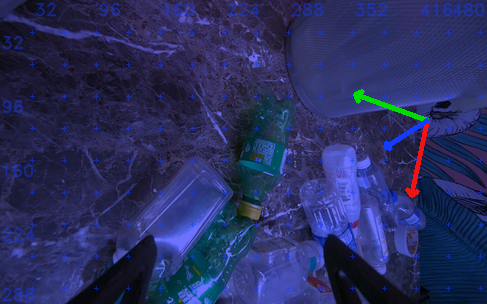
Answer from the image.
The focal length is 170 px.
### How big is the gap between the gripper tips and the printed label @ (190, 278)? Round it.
About 11 cm from the printed label @ (190, 278).

